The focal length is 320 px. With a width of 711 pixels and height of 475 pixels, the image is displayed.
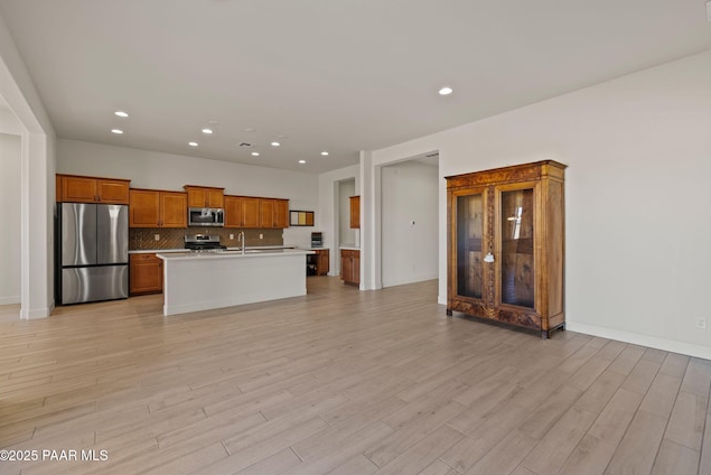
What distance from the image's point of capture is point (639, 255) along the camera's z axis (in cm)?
354

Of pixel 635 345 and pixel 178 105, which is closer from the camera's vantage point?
pixel 635 345

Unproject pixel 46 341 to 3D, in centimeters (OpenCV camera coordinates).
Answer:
(-356, 119, 373)

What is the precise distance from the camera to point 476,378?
2767 millimetres

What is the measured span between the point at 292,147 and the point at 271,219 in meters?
2.47

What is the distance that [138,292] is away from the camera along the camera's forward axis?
21.0ft

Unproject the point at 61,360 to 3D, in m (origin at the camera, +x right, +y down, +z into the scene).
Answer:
(-2.89, 1.20, 3.17)

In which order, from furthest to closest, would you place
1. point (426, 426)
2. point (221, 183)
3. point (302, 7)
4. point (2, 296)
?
point (221, 183)
point (2, 296)
point (302, 7)
point (426, 426)

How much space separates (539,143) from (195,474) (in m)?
4.90

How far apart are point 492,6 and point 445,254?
3.70m

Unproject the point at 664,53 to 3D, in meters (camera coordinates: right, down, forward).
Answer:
(3.02, -1.80, 3.17)

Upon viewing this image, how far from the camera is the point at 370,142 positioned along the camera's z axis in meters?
6.27

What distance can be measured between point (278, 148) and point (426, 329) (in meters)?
4.70

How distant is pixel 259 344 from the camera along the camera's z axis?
360 centimetres

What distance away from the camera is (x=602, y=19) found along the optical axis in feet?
8.64

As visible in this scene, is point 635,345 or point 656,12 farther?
point 635,345

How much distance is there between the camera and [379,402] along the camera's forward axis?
2.37m

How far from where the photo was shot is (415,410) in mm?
2270

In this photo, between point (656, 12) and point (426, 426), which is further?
point (656, 12)

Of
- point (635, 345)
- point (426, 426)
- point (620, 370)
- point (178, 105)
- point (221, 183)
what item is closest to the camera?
point (426, 426)

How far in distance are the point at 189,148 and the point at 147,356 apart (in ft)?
15.7

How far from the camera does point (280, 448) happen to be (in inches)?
74.2

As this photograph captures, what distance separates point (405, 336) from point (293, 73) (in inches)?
127
